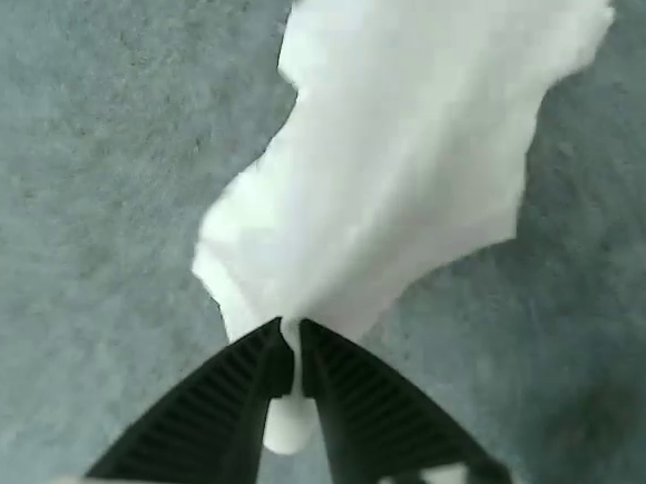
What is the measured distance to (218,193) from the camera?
29.9 centimetres

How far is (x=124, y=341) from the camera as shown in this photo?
32.0 cm

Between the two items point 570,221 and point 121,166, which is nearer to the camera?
point 570,221

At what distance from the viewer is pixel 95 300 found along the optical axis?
0.33m

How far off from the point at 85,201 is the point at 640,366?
328 mm

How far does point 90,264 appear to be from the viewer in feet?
1.07

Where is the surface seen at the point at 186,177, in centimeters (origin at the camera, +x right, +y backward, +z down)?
(-8.3, -30.5, -3.9)

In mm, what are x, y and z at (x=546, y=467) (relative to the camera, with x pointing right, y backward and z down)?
(110, -248, 111)

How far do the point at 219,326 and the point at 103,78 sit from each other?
0.17 m

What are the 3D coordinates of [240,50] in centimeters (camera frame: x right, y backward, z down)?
(-4.8, -29.2, -11.1)

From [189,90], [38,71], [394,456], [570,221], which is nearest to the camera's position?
[394,456]

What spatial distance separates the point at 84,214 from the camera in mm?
328

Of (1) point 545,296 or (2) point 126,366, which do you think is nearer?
(1) point 545,296

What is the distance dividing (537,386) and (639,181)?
109 millimetres

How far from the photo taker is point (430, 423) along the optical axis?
93mm

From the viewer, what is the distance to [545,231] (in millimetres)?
248

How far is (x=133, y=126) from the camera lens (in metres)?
0.32

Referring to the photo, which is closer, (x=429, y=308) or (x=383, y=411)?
(x=383, y=411)

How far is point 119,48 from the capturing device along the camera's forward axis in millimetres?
317

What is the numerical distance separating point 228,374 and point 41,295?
0.29 m

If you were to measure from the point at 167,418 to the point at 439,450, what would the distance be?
0.05 meters

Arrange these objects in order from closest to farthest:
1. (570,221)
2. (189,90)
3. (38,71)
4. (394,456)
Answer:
(394,456), (570,221), (189,90), (38,71)

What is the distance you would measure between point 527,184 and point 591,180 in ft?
0.09
